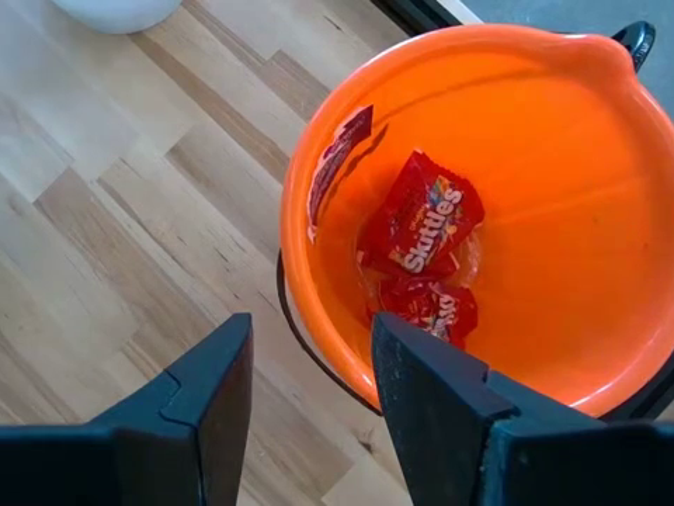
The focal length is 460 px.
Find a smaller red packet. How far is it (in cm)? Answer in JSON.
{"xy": [433, 304], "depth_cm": 28.2}
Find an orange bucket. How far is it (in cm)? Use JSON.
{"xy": [521, 103], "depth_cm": 21.1}
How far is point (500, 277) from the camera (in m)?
0.28
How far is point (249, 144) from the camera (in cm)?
32.2
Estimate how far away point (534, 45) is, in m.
0.18
